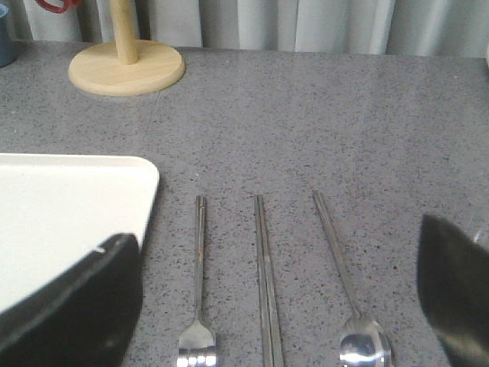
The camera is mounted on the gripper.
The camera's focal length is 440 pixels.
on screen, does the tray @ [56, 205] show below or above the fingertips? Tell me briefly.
In the photo, the tray @ [56, 205] is above the fingertips.

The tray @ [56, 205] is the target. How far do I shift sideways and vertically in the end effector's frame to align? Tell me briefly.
You'd move 197 mm to the left and 121 mm down.

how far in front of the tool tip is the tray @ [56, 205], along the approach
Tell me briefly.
Estimated 249 mm.

